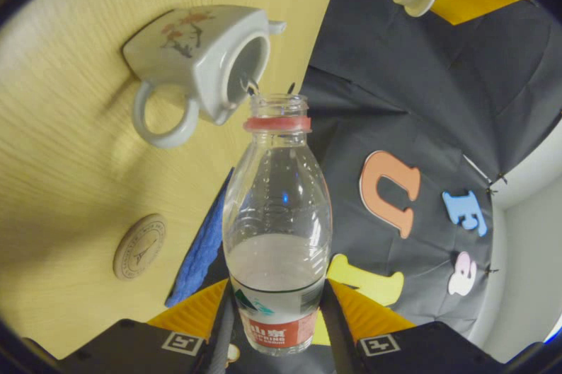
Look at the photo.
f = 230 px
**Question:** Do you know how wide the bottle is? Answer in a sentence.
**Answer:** The span of the bottle from edge to edge is 2.0 inches.

